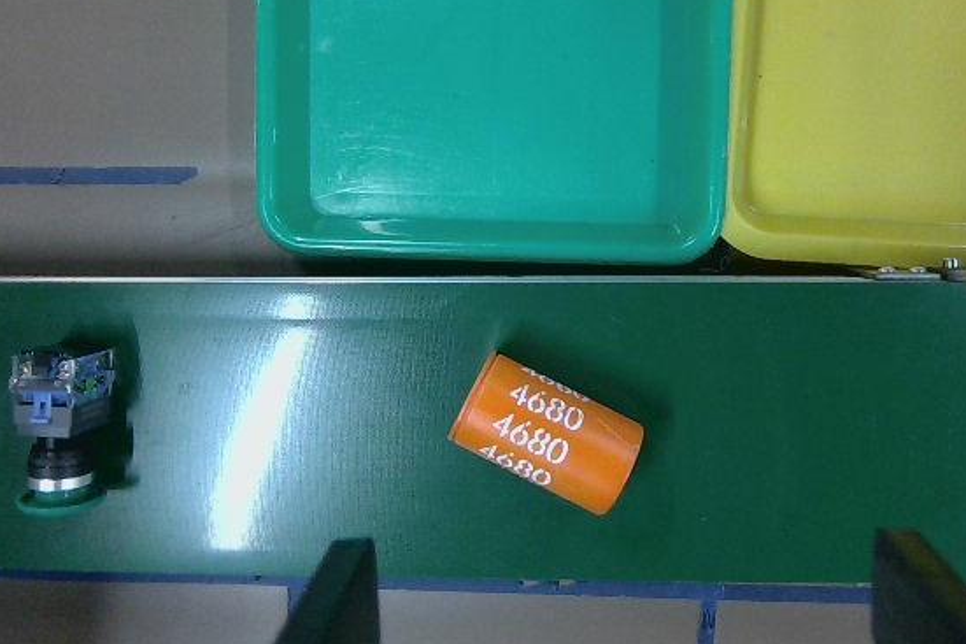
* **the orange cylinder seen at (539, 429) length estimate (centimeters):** 8
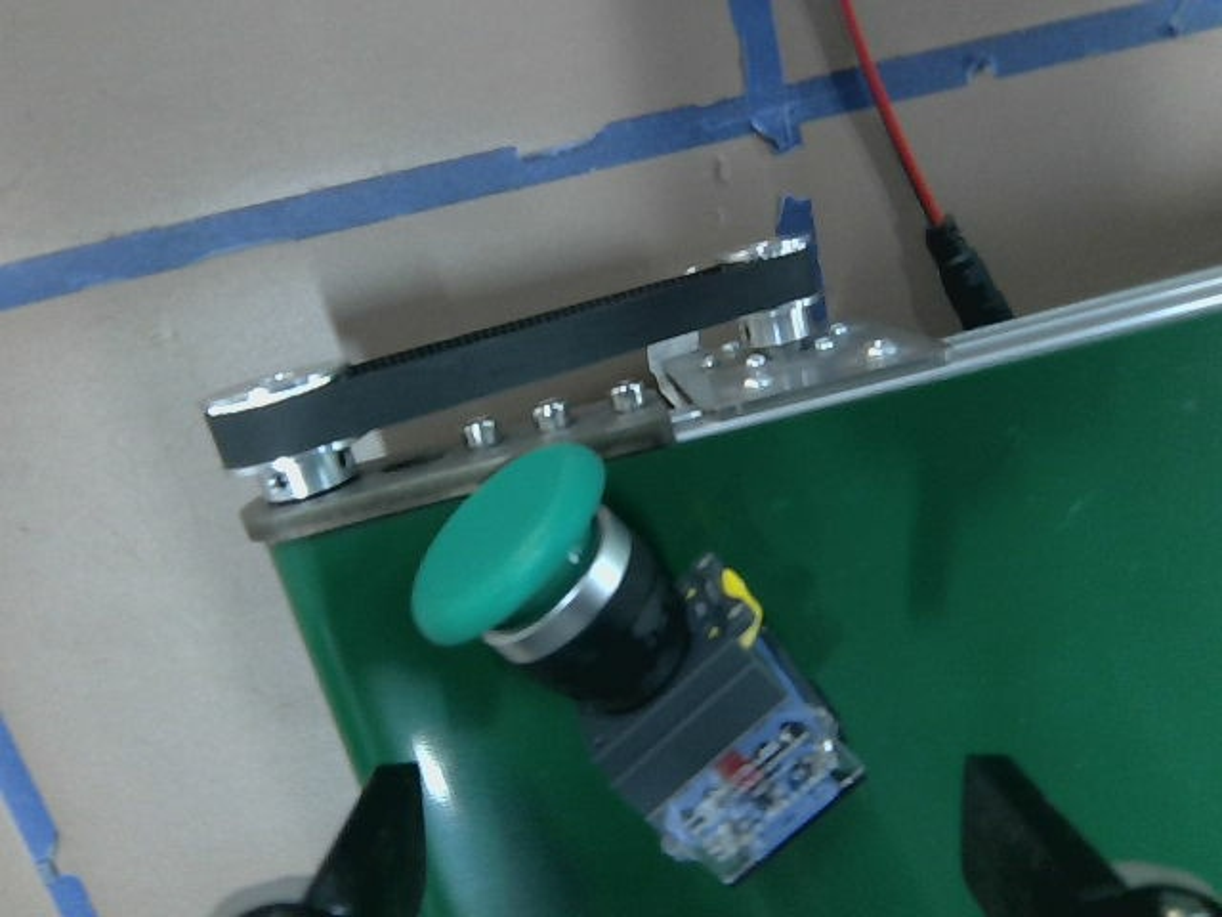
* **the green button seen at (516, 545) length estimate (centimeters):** 4
